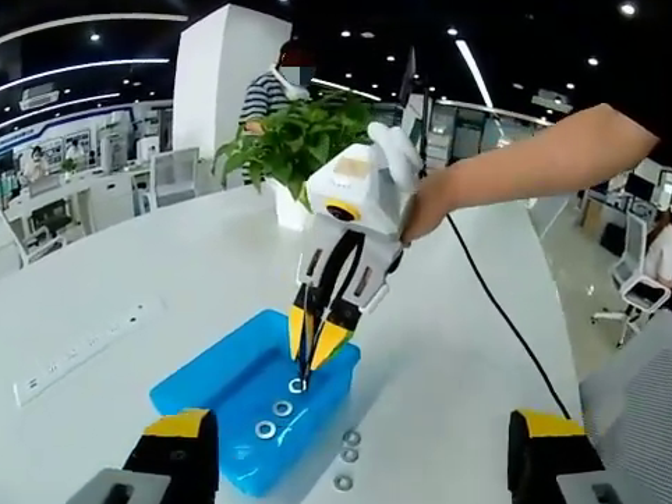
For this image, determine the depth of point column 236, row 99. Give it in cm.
I'd say 276.1 centimetres.

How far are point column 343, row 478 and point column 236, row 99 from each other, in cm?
The distance is about 335.3 centimetres.

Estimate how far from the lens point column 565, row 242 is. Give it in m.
Close to 3.298 metres.

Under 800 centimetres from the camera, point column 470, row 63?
yep

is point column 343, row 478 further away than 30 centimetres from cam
nope

